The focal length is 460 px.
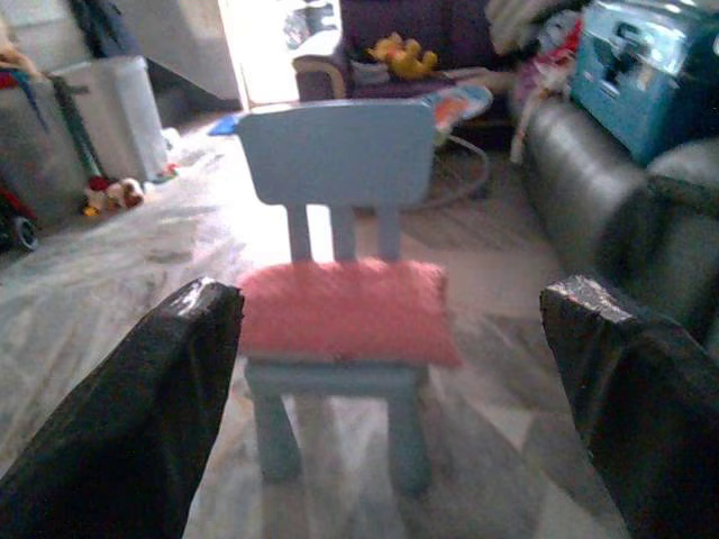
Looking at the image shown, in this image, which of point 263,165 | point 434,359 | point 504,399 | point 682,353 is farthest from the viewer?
point 504,399

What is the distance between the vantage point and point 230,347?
10.4cm

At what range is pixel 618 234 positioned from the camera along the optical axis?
2.879ft

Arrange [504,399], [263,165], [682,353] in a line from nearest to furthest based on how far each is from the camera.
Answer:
[682,353], [263,165], [504,399]

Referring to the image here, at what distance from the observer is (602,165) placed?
3.226ft

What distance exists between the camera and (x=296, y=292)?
0.805m

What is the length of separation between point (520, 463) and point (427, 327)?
15.63 inches

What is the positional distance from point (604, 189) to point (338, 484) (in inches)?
31.07

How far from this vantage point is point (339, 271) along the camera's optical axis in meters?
0.845

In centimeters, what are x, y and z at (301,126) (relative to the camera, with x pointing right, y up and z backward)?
(-10.8, 24.8, -81.8)

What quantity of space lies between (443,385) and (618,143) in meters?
0.674

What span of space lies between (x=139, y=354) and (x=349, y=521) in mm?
890

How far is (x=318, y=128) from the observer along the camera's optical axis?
816 mm

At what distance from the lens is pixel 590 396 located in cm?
8.3

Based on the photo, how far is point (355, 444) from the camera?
0.956 meters

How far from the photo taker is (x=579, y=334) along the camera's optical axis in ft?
0.287

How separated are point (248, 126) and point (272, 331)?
0.373m

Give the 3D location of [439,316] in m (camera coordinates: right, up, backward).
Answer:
(0.126, -0.082, -0.748)

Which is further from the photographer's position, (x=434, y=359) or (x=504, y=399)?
(x=504, y=399)

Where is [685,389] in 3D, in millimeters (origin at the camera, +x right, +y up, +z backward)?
(44, -17, -62)

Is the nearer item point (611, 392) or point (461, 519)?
point (611, 392)

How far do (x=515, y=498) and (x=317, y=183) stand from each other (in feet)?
2.253

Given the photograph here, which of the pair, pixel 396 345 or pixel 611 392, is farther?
pixel 396 345
